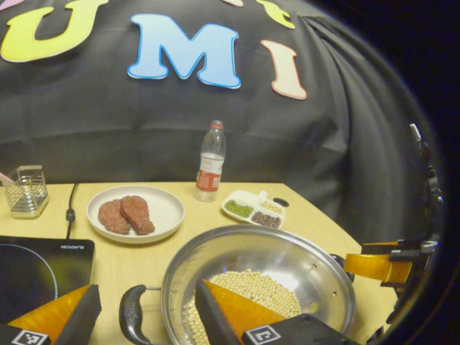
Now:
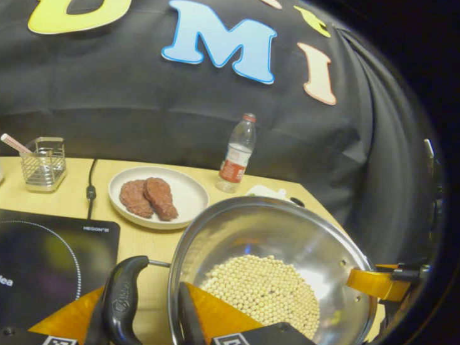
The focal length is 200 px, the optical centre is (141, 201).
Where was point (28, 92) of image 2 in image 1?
[7, 122]
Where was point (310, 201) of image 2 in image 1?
[295, 200]
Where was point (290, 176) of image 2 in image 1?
[271, 177]
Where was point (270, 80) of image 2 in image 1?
[237, 84]
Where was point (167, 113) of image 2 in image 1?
[138, 131]
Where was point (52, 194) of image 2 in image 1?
[36, 219]
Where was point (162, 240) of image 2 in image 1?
[139, 254]
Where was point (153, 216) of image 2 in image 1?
[130, 232]
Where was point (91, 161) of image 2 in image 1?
[72, 186]
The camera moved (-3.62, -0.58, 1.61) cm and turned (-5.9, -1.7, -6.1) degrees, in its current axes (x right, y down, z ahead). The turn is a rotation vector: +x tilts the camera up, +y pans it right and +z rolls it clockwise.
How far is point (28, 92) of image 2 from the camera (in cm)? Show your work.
Same point in image 1: (7, 122)
Lens distortion: too large to triangulate
Depth by eye ≈ 41.0 cm
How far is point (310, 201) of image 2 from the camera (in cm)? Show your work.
Same point in image 1: (295, 200)
Lens distortion: too large to triangulate
Depth by eye ≈ 49.5 cm
